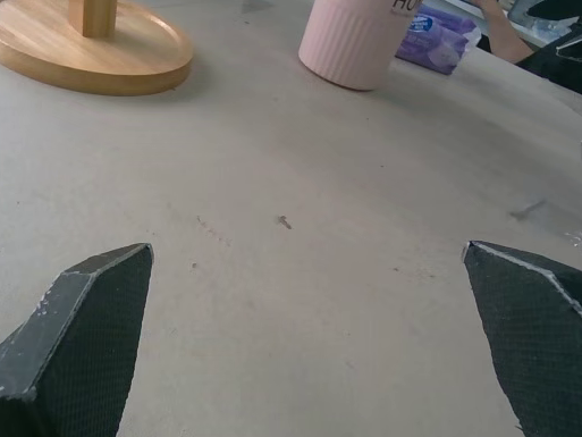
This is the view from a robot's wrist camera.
the surface at (252, 146) distance from the surface at (284, 157)	0.018 meters.
the surface at (519, 363) depth	0.082 meters.
the surface at (401, 65) depth value	0.460 meters.
camera proximity the surface at (260, 145) vs the surface at (454, 135)	The surface at (260, 145).
